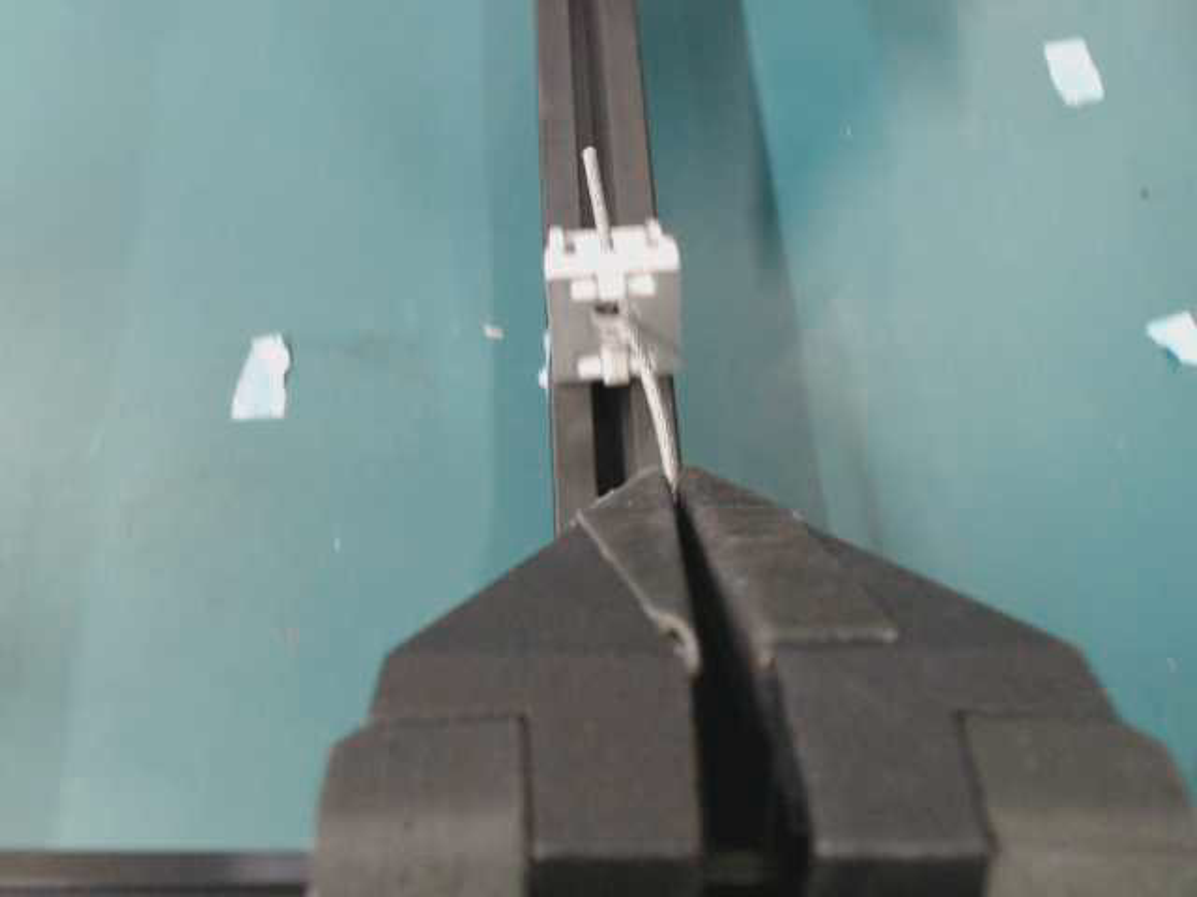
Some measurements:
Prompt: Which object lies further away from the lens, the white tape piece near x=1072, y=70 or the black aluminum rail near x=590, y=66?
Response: the white tape piece

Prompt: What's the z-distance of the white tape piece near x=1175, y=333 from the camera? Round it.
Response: 9 inches

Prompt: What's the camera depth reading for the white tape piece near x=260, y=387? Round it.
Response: 9 inches

